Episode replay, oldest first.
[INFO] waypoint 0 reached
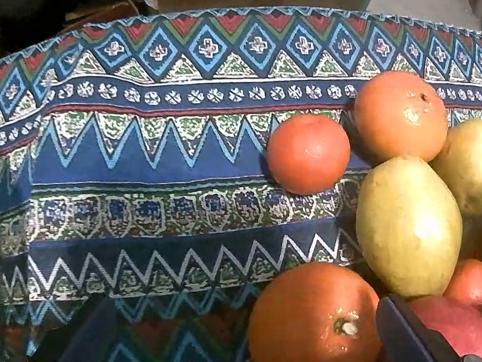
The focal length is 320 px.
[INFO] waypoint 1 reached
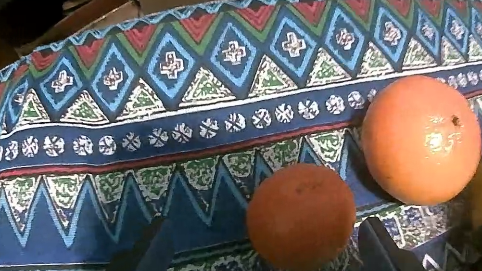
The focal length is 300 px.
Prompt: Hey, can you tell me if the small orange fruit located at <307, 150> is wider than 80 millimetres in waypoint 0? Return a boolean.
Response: False

